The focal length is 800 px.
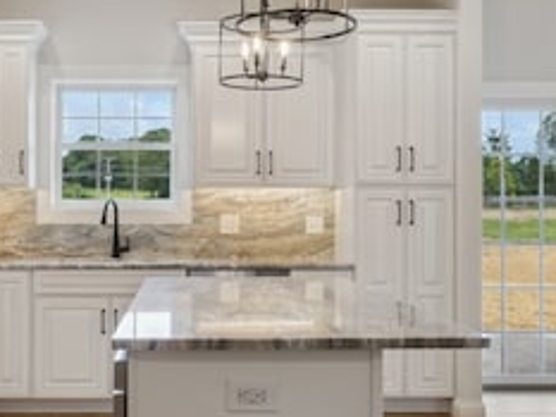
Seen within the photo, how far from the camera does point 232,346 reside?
1.92 meters

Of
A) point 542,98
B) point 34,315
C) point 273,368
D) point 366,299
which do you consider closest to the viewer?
point 273,368

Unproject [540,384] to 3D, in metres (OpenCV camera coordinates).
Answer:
(1.79, 1.22, 5.76)

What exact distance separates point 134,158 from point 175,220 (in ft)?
1.71

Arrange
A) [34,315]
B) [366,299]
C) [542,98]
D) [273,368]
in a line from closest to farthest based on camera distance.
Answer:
[273,368] → [366,299] → [34,315] → [542,98]

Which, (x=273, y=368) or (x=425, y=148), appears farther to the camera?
(x=425, y=148)

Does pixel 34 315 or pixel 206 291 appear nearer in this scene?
pixel 206 291

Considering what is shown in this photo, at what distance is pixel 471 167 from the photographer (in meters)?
4.99

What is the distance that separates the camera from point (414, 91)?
4976 millimetres

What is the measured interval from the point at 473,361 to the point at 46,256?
2808 mm

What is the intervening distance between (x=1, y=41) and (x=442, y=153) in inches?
112

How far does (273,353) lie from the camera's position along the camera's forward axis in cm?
201

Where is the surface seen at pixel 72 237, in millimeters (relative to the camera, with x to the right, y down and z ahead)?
(-1403, 194, 5335)

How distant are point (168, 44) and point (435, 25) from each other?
1.74 metres

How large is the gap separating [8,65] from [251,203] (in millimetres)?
1838

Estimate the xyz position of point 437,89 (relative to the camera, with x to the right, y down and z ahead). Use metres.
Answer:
(0.95, -0.73, 5.00)

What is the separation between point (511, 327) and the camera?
574 cm

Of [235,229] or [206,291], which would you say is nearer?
[206,291]

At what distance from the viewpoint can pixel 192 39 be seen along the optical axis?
16.7 ft

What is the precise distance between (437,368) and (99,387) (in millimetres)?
2065

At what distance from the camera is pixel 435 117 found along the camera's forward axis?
4.99 meters

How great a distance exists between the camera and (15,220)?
5.28 metres

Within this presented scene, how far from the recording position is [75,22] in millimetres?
5327
